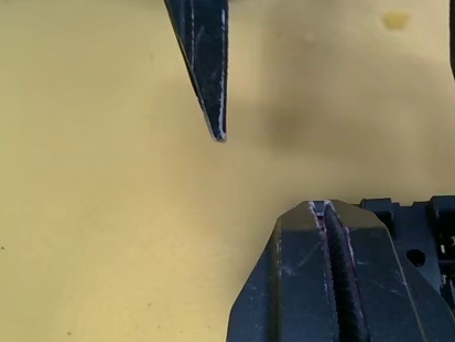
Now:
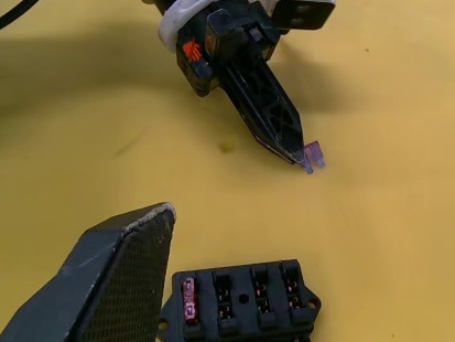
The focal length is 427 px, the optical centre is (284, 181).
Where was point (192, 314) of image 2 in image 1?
hidden
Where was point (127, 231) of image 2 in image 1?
on the gripper
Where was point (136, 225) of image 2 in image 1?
on the gripper
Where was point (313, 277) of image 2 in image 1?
out of view
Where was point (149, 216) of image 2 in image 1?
on the gripper
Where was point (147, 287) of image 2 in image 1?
on the gripper
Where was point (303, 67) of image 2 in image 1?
out of view
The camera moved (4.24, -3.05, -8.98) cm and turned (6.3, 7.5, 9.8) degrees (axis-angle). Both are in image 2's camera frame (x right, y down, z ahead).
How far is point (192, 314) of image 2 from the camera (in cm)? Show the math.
Same point in image 1: hidden, so can't triangulate
Estimated depth: about 18.8 cm
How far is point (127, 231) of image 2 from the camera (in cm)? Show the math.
Same point in image 1: it moves with the camera, so can't triangulate
Estimated depth: about 7.7 cm
